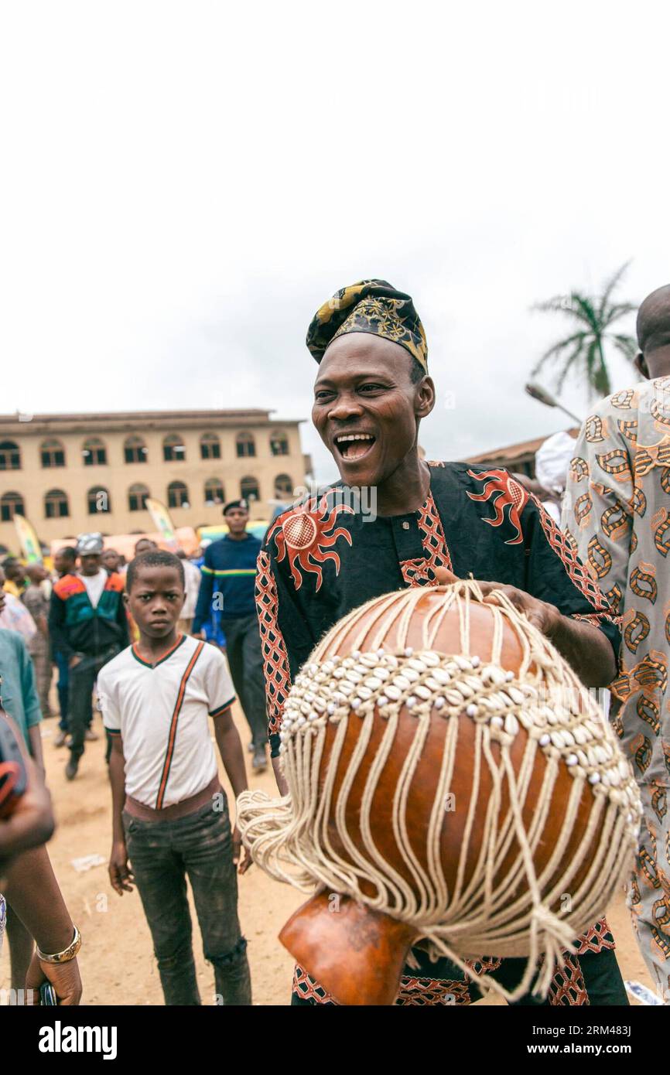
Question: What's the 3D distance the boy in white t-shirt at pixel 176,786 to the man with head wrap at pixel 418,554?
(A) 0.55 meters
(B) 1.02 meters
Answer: (B) 1.02 meters

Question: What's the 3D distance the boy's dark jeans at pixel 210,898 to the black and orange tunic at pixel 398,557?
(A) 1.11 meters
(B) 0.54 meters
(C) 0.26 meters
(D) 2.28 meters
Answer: (A) 1.11 meters

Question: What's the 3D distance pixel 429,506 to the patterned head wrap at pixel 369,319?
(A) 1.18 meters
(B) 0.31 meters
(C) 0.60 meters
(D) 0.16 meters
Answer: (B) 0.31 meters

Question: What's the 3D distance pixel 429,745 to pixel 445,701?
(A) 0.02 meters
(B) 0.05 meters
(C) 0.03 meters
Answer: (B) 0.05 meters

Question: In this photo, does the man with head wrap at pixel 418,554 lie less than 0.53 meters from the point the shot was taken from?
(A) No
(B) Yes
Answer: (A) No

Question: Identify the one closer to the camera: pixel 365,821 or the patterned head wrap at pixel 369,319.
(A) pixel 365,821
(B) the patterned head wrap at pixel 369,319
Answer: (A) pixel 365,821

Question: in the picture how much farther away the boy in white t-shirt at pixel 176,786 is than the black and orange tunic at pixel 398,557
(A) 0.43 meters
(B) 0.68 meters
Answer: (B) 0.68 meters

